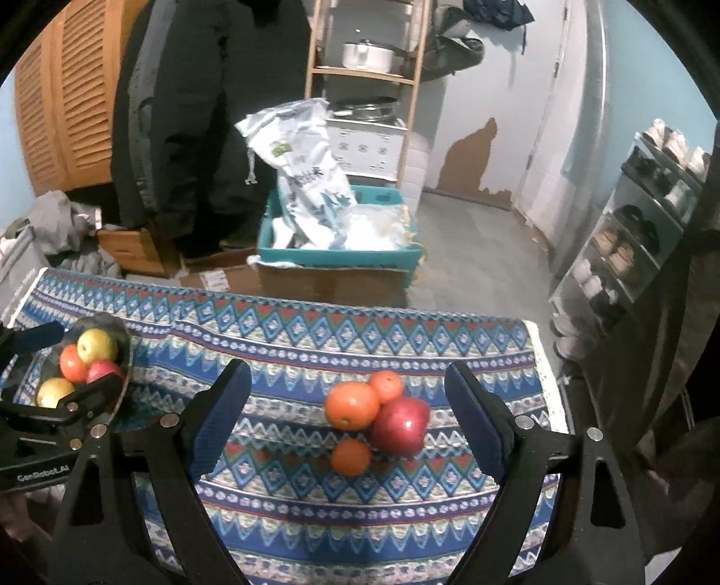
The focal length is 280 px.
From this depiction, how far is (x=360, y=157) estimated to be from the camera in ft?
2.310

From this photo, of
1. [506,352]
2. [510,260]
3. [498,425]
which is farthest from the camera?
[510,260]

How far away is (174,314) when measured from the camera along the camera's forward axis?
1.245 feet

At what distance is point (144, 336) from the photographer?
35.2 cm

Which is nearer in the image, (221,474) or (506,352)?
(221,474)

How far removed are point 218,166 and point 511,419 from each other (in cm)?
73.0

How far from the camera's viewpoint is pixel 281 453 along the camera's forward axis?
11.04 inches

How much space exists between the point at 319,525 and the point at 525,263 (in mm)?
1439

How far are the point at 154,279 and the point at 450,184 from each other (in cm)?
165.6

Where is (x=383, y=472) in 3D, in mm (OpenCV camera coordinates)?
(41, 215, 277)

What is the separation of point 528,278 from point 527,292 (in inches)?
4.61

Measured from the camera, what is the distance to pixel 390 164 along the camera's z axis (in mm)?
714

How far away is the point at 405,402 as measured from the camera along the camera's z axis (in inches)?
11.13

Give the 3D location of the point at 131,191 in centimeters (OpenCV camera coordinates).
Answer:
(-57.3, -26.2, 53.4)

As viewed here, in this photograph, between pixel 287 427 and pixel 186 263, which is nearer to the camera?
pixel 287 427

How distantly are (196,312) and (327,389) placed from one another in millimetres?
218

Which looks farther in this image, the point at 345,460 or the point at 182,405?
the point at 182,405

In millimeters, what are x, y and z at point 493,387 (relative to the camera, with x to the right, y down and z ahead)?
(215, 142, 353)

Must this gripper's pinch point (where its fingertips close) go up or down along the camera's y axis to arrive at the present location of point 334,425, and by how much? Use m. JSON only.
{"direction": "down", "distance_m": 0.115}

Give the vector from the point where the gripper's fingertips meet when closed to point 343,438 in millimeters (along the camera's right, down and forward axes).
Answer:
(-7, 144, 176)

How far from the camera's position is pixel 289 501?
239mm

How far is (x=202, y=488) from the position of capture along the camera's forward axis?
0.224 meters

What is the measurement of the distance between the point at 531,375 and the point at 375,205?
0.441m

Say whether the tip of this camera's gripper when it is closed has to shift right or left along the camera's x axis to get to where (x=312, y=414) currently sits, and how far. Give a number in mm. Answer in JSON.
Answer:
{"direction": "left", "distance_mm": 46}

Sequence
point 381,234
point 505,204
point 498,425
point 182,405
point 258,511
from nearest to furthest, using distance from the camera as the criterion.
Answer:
1. point 498,425
2. point 258,511
3. point 182,405
4. point 381,234
5. point 505,204

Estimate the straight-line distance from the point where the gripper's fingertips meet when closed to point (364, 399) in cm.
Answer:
18.0

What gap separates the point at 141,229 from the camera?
0.744 m
